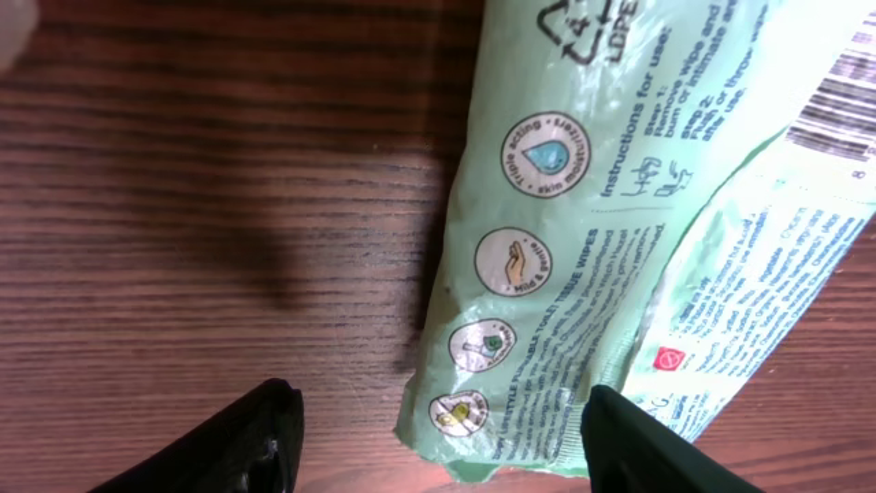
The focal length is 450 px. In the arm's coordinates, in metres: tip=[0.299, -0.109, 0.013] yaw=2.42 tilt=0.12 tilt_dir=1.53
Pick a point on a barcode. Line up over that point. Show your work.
Barcode: at (831, 129)
Where the gripper would land: (435, 404)
Error right in the image: about 0.063 m
Error up in the image: about 0.059 m
Image right, in the arm's axes = (cos(yaw), sin(yaw)) = (cos(2.42), sin(2.42)) = (-0.751, 0.661)
Image up, in the arm's axes = (-sin(yaw), cos(yaw)) = (-0.661, -0.751)
Move = error right * image right + error up * image up = 0.063 * (-0.751, 0.661) + 0.059 * (-0.661, -0.751) = (-0.086, -0.003) m
Target = tip + move = (0.299, -0.109) + (-0.086, -0.003) = (0.213, -0.112) m
Distance to move = sqrt((-0.086)^2 + (-0.003)^2) = 0.086 m
Lined up to begin with (within 0.02 m)? 0.086 >= 0.02, so no
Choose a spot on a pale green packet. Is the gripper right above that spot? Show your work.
Pale green packet: at (634, 91)
Where the gripper would land: (435, 404)
Error right in the image: about 0.027 m
Error up in the image: about 0.066 m
Image right, in the arm's axes = (cos(yaw), sin(yaw)) = (cos(2.42), sin(2.42)) = (-0.751, 0.661)
Image up, in the arm's axes = (-sin(yaw), cos(yaw)) = (-0.661, -0.751)
Move = error right * image right + error up * image up = 0.027 * (-0.751, 0.661) + 0.066 * (-0.661, -0.751) = (-0.064, -0.032) m
Target = tip + move = (0.299, -0.109) + (-0.064, -0.032) = (0.235, -0.141) m
Distance to move = sqrt((-0.064)^2 + (-0.032)^2) = 0.072 m
Lined up (within 0.02 m)? 0.072 >= 0.02, so no
